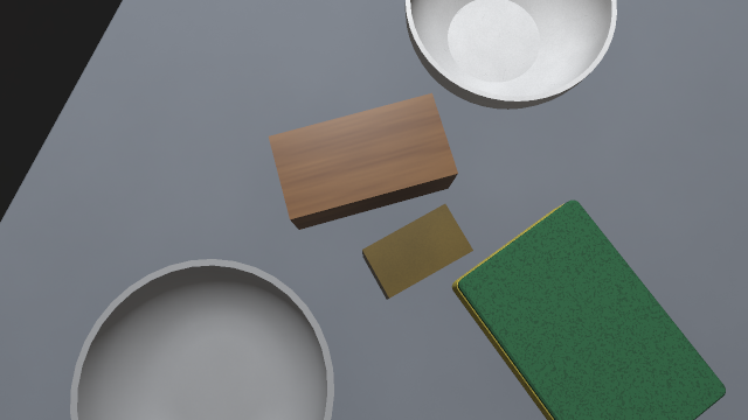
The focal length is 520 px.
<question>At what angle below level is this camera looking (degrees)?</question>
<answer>79°</answer>
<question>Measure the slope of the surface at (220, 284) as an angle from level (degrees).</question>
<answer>49°</answer>
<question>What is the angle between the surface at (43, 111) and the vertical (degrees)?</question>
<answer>0°</answer>
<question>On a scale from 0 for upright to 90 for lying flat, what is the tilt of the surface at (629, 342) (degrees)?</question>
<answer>90°</answer>
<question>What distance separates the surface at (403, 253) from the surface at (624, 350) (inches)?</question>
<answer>4 in</answer>
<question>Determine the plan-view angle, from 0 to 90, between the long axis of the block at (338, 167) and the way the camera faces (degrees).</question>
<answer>71°</answer>
